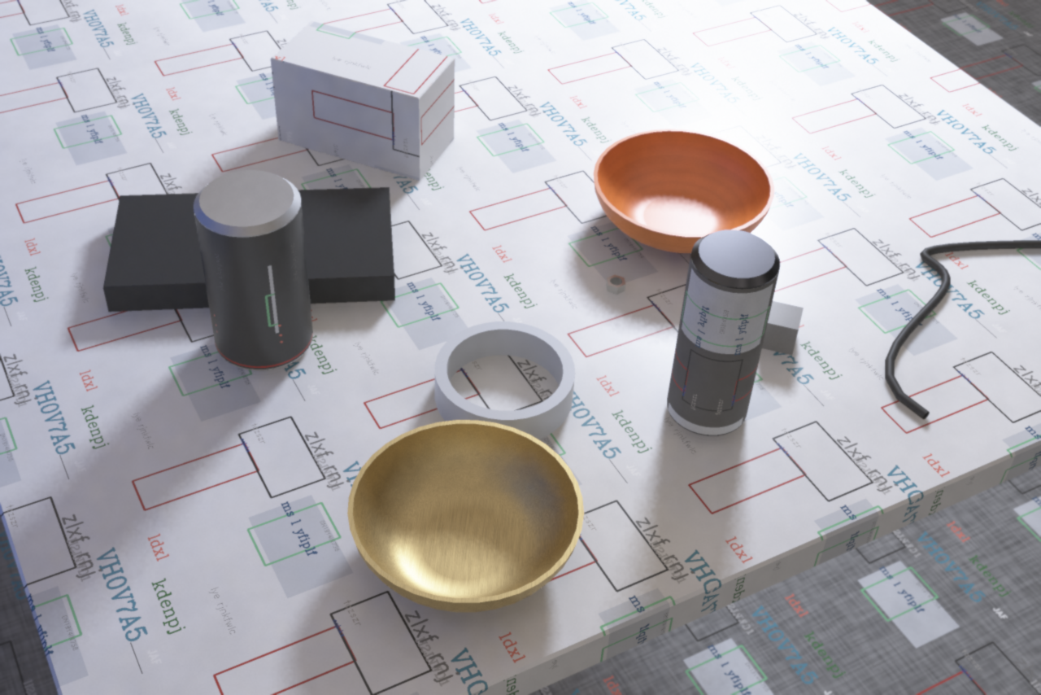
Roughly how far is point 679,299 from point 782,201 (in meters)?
0.153

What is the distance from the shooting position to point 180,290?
0.920m

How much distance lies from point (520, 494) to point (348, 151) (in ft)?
1.238

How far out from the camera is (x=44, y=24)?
1201 millimetres

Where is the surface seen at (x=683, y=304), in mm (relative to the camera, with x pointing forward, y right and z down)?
(817, 100, -26)

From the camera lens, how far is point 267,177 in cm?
84.5

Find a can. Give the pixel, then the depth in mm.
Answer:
[721,330], 797 mm

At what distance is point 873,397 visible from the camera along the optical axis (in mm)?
897

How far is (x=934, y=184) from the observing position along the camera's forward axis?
42.43 inches

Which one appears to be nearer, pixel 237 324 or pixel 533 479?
pixel 533 479

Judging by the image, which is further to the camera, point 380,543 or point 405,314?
point 405,314

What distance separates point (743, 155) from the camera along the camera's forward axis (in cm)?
103.3

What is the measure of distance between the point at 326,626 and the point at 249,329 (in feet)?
0.699

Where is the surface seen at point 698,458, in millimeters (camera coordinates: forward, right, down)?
(850, 113, 71)

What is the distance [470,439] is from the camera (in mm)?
816

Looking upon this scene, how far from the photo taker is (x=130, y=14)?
4.002 ft

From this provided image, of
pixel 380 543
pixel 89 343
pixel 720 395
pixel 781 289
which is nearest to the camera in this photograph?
pixel 380 543

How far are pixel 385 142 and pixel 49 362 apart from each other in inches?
12.15
